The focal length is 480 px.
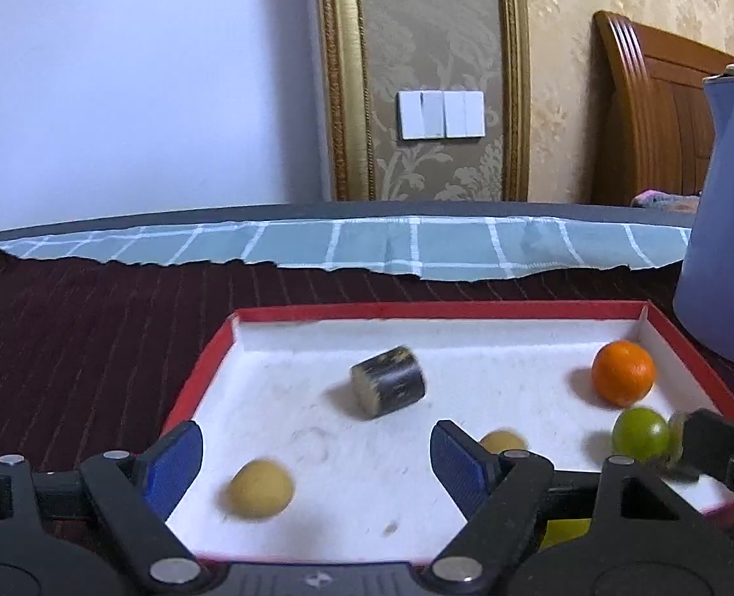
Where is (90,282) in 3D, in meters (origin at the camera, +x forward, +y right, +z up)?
(0.452, -0.290, 0.019)

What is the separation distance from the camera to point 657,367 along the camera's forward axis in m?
0.301

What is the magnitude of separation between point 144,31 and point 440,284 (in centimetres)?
73.8

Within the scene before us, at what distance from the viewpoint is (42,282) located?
458mm

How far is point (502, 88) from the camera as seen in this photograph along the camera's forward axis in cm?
85.4

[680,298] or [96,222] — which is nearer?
[680,298]

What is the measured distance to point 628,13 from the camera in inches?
35.05

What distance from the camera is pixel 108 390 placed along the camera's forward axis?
30.0 centimetres

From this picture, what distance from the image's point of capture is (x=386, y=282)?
16.77 inches

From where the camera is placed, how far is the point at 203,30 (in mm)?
756

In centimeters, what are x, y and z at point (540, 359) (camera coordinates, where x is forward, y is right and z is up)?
(32.0, 12.2, -4.2)

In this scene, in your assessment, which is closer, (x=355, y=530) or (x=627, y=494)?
(x=627, y=494)

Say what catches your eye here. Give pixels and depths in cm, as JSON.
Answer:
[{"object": "white tray", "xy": [451, 336], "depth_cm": 33.2}, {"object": "yellow fruit", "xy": [259, 490], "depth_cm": 20.1}, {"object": "orange", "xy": [623, 373], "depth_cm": 26.3}]

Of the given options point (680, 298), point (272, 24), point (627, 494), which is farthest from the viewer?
point (272, 24)

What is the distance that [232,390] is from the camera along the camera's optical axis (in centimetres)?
29.7

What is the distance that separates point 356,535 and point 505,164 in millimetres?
862

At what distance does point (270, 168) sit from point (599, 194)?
751mm

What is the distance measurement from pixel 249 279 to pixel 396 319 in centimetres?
17.4
